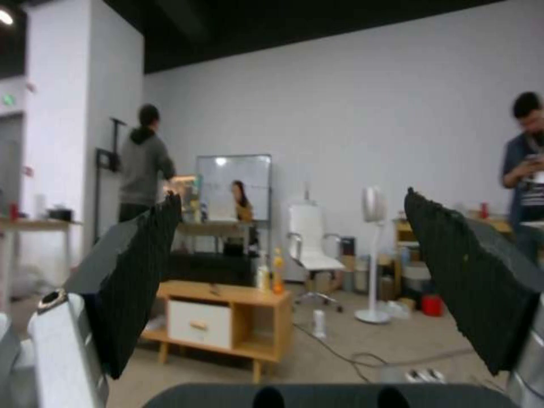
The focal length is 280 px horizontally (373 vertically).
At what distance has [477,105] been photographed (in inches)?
151.16

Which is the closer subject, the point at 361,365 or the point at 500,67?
the point at 361,365

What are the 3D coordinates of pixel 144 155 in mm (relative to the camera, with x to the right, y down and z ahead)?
(-1222, -333, 2588)

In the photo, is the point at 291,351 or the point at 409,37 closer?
the point at 291,351

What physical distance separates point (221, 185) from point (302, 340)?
309.6 centimetres

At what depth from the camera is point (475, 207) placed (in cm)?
375.9

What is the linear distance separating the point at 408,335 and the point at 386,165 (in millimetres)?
2324

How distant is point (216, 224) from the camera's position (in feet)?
9.802

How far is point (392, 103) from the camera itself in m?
4.202

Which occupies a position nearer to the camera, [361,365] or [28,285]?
[361,365]

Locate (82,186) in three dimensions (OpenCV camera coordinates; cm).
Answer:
(-252.6, -16.1, 359.7)

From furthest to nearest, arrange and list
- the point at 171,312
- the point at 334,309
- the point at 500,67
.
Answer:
the point at 500,67, the point at 334,309, the point at 171,312

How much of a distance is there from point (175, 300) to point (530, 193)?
269.1 centimetres

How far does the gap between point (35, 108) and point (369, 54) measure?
4.986 meters

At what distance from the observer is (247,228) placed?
10.523 ft

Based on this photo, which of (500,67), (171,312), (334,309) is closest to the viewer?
(171,312)

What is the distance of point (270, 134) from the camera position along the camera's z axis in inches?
189.45

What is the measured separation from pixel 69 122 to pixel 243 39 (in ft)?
9.581

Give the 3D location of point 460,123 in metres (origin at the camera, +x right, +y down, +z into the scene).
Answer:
(2.624, -0.839, 3.890)

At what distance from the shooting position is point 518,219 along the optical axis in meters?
2.215

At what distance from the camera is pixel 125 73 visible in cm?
425.1

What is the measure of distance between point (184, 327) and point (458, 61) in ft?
14.510

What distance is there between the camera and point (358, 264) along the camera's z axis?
3.772 m
